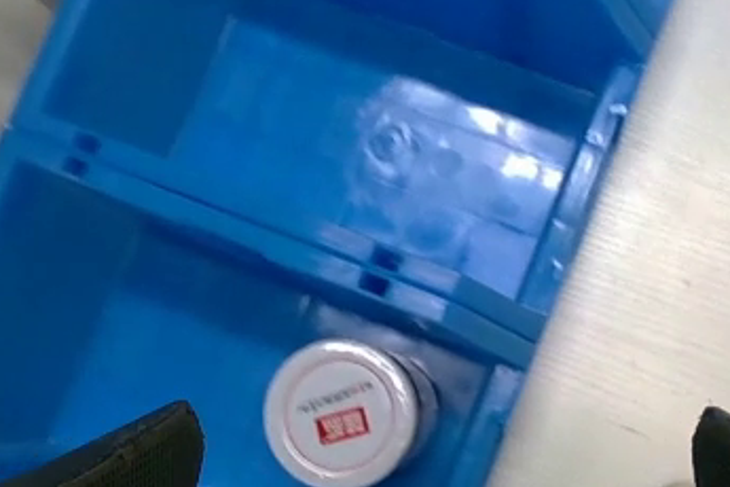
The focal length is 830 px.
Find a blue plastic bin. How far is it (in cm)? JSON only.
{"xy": [331, 94], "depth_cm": 44.6}
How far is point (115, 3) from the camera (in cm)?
35.9
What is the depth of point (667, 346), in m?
0.424
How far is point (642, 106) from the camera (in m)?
0.438
